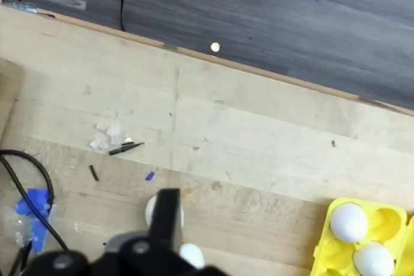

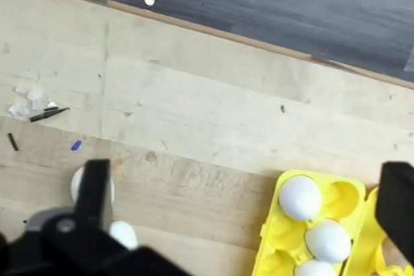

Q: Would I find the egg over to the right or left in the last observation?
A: right
